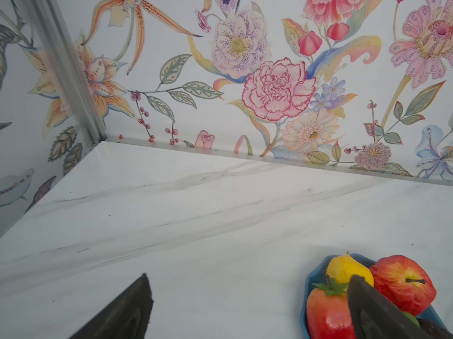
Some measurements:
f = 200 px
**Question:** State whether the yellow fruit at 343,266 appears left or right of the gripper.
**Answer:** Right.

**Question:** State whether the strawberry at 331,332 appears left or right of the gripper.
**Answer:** Right.

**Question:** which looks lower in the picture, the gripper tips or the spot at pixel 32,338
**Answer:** The spot at pixel 32,338.

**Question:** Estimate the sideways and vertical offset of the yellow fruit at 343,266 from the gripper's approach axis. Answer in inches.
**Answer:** Right by 4.8 in / down by 5.2 in.

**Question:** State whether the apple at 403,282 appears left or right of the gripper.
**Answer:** Right.

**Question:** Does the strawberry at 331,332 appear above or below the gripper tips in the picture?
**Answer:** Below.

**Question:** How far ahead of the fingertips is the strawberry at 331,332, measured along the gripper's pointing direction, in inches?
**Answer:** 2.3 in.

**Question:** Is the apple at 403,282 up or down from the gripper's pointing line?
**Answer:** Down.

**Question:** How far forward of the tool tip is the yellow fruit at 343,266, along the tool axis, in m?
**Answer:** 0.121 m.

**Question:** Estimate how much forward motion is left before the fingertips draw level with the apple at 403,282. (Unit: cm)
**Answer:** 9.9 cm.

